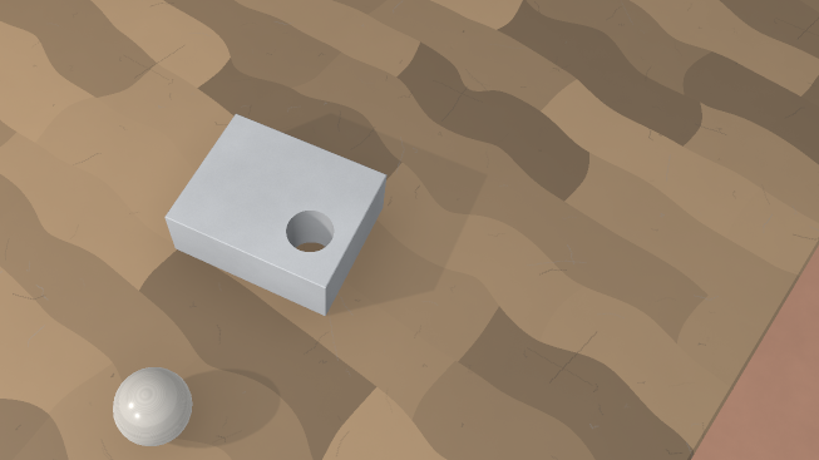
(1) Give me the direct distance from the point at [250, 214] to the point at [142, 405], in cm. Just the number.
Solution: 11.9
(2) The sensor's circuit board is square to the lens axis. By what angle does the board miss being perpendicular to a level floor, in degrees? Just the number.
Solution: 60
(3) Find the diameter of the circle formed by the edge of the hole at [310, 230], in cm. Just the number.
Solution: 2.7
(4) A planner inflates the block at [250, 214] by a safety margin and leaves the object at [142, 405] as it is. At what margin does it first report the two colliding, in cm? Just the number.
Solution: 7.2
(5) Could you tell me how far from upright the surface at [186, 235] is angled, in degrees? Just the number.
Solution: 0
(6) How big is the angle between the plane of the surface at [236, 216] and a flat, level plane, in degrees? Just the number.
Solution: 0
